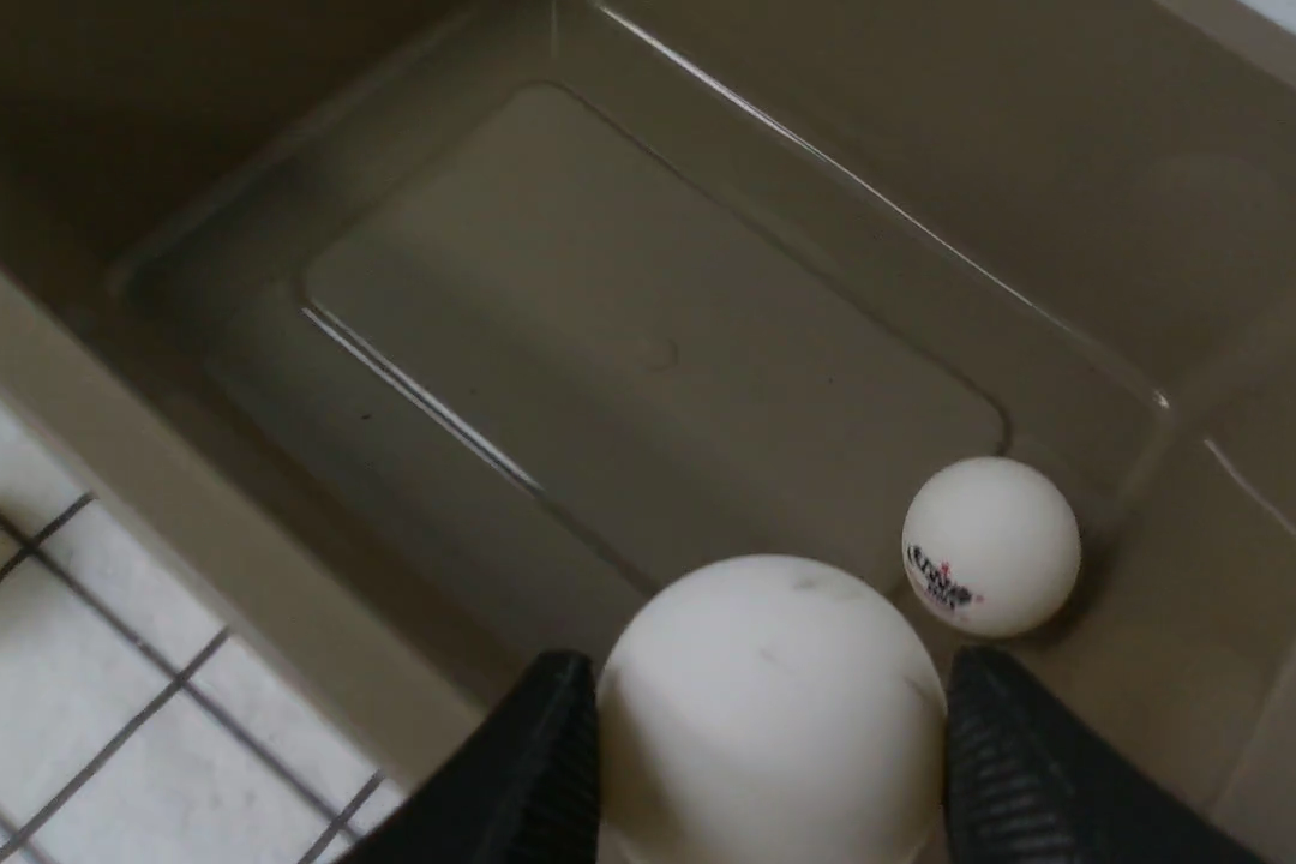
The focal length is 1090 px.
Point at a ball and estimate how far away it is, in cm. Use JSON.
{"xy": [772, 697], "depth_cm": 10.5}
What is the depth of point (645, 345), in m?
0.288
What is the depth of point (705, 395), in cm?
28.4
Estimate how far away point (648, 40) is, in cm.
33.3
